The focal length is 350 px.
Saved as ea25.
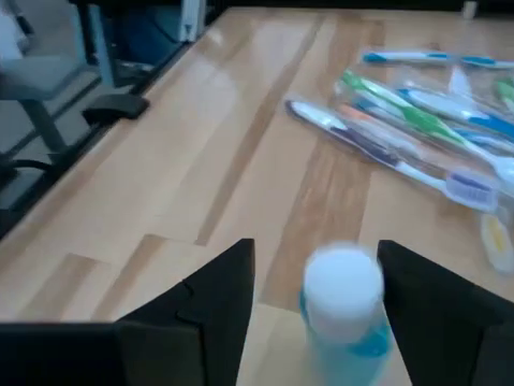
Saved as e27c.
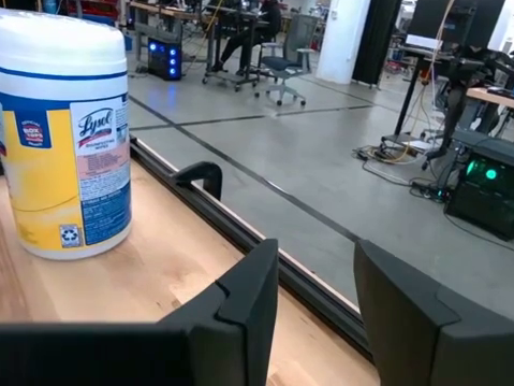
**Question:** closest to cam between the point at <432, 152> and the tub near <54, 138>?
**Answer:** The tub near <54, 138>.

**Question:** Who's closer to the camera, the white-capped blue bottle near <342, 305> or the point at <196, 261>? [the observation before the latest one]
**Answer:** The white-capped blue bottle near <342, 305>.

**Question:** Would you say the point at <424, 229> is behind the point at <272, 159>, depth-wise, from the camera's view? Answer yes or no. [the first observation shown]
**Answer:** No.

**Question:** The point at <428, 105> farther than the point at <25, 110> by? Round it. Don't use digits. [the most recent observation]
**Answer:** Three hundred thirty-one centimetres.

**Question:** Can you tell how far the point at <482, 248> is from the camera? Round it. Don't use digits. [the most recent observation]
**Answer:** Two hundred seven centimetres.

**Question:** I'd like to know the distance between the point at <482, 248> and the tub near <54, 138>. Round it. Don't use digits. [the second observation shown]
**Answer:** Two hundred forty centimetres.

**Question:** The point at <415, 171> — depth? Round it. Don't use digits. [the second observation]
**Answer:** Three hundred six centimetres.

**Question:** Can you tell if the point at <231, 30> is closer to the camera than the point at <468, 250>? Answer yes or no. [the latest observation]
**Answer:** No.

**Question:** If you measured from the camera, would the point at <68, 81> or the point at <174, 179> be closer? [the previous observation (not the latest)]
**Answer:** The point at <174, 179>.

